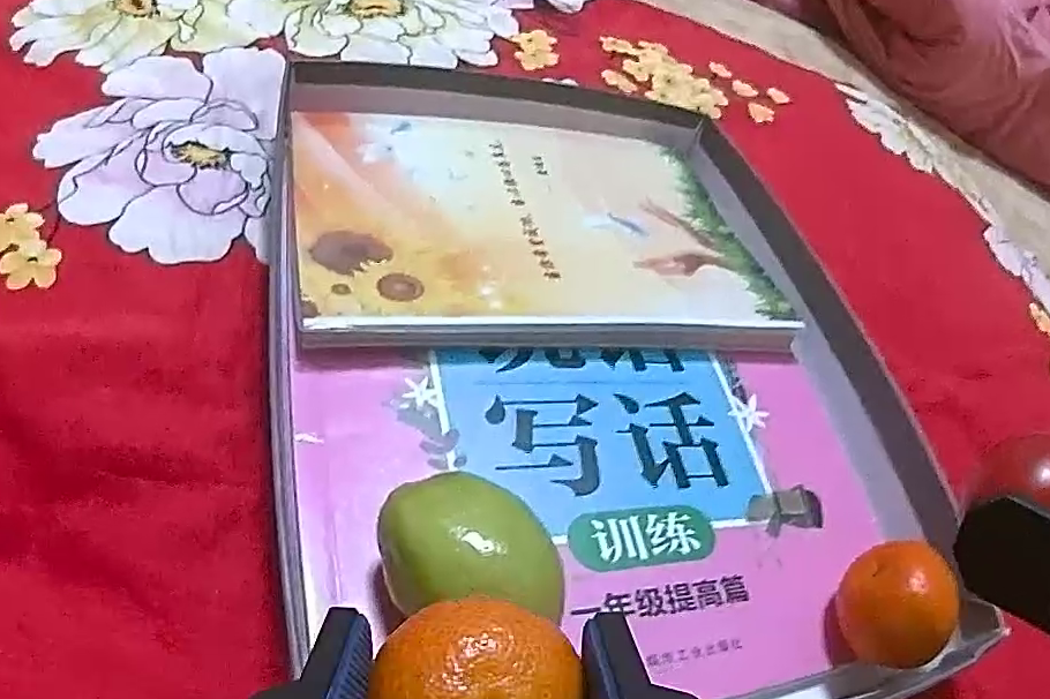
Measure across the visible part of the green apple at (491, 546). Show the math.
Physical size ≈ 4.2 cm
Endpoints: (378, 539), (556, 550)
Apparent size = √((556 − 378)² + (550 − 539)²) = 178 px
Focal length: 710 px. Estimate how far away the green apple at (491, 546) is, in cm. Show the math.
Distance = focal length × physical size ÷ apparent size = 710 × 4.2 ÷ 178 = 16.8 cm
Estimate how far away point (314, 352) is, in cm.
22.7
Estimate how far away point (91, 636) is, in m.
0.16
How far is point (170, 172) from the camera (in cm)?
25.5
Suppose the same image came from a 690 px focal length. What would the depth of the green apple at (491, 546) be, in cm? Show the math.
Distance = focal length × physical size ÷ apparent size = 690 × 4.2 ÷ 178 = 16.3 cm
